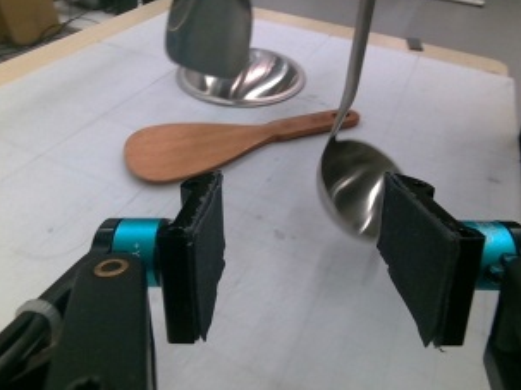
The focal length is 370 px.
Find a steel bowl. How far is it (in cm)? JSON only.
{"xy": [270, 81], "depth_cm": 42.0}
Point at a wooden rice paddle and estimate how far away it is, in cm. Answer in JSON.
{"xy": [174, 152], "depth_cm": 31.3}
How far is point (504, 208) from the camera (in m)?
0.297
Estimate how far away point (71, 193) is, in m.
0.280
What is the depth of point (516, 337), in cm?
6.6
